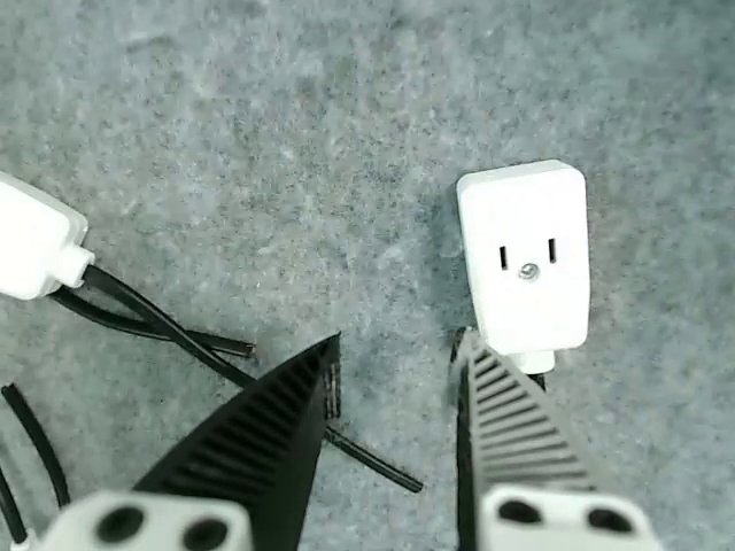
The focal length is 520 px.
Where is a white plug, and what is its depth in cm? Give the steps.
Pixel: (524, 211)
Edges: (469, 276), (588, 260)
Size in the image = √((588 − 469)² + (276 − 260)²) = 120 px
Physical size ≈ 2.9 cm
Depth = focal length × physical size / size in the image = 520 × 2.9 / 120 = 12.6 cm
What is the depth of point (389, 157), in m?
0.143
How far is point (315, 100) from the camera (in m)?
0.140
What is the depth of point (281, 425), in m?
0.098
